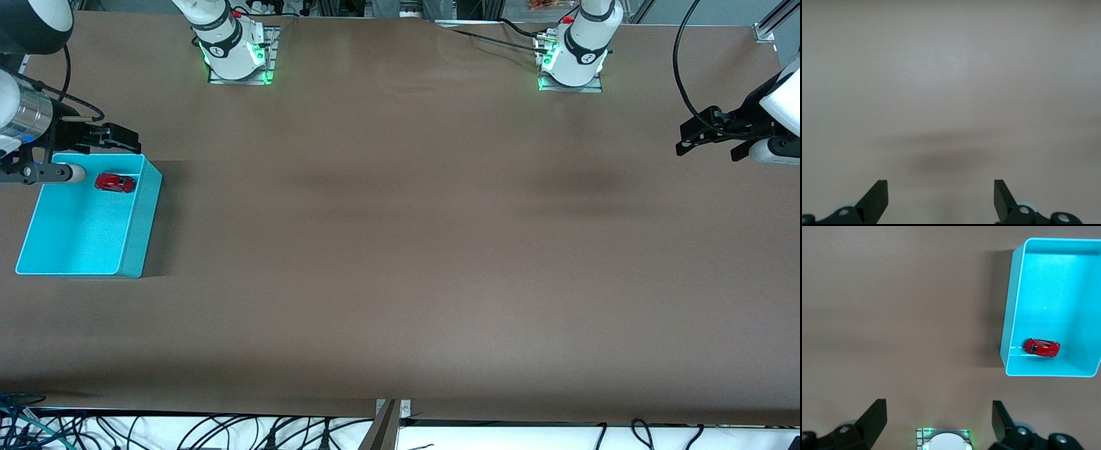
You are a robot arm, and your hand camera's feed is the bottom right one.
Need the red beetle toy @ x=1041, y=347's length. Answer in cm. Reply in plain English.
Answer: At full length, the red beetle toy @ x=1041, y=347 measures close to 9.7 centimetres.
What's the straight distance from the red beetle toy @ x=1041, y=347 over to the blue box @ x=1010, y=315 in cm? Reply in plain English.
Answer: The estimated distance from the blue box @ x=1010, y=315 to the red beetle toy @ x=1041, y=347 is 15.0 centimetres.
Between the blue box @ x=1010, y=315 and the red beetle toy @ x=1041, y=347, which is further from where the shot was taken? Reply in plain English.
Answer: Looking at the red beetle toy @ x=1041, y=347 and the blue box @ x=1010, y=315, the one further back is the red beetle toy.
